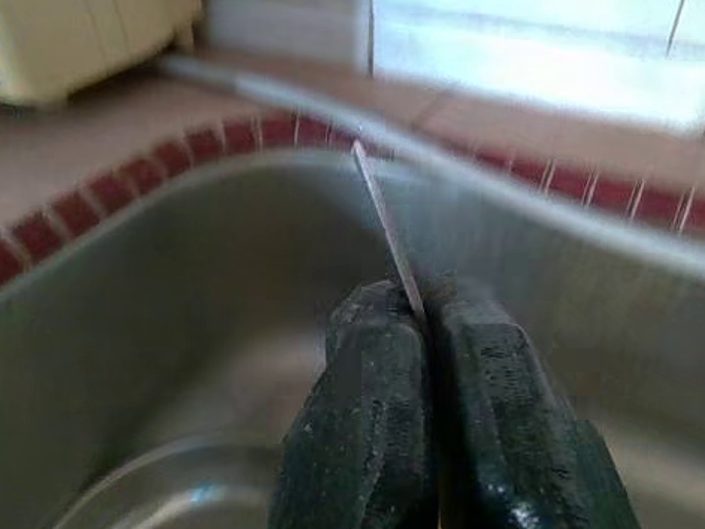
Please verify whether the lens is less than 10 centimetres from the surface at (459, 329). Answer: Yep
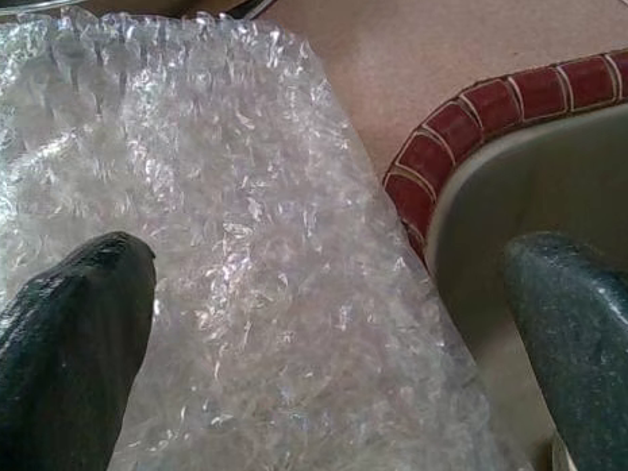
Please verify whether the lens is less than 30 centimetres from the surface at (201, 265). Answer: Yep
